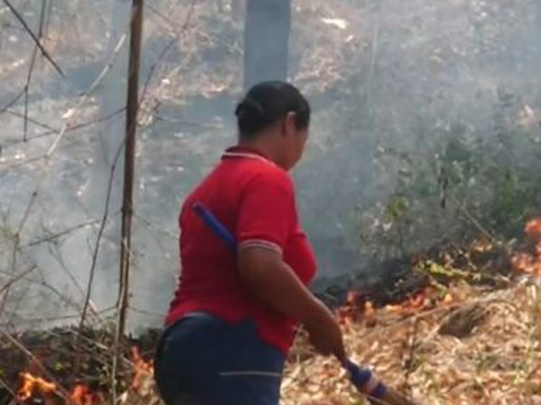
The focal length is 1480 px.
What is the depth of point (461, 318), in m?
7.621
